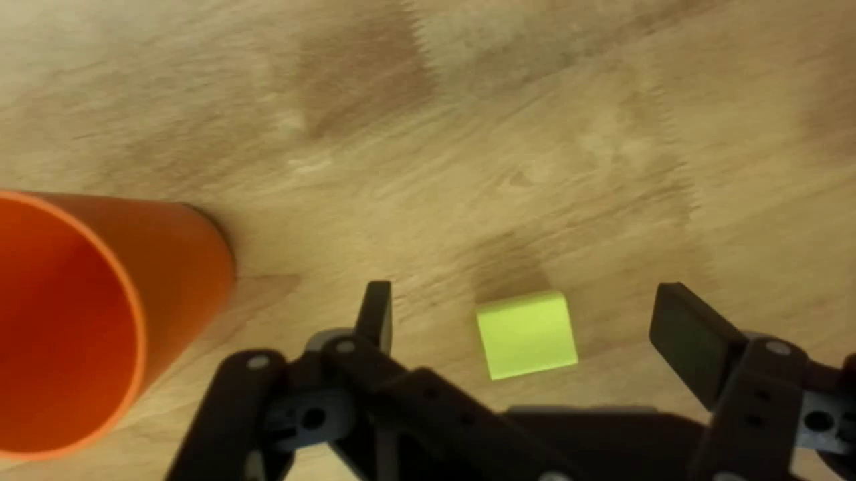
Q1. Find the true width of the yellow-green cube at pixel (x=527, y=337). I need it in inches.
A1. It measures about 1.3 inches.

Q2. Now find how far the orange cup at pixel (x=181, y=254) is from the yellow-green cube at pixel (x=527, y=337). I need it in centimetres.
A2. Straight line: 12.6 centimetres.

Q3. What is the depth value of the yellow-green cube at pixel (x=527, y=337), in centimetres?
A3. It's roughly 18.5 centimetres from the lens.

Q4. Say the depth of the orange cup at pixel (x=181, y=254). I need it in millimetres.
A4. The depth is 165 millimetres.

